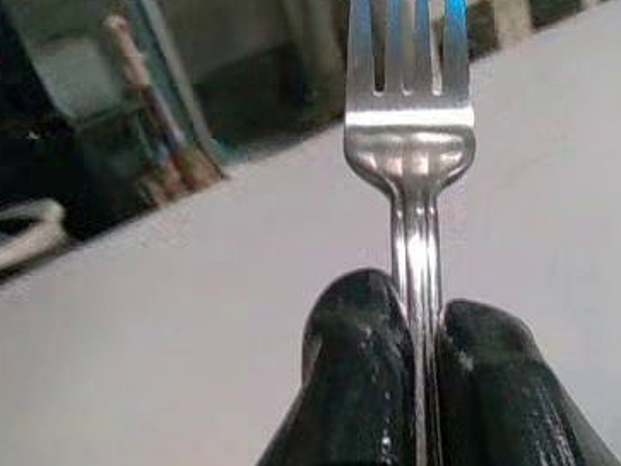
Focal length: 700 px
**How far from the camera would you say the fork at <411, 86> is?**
0.135m.

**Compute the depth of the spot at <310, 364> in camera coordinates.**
0.082m.

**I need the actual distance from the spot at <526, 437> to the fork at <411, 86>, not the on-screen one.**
0.087m.

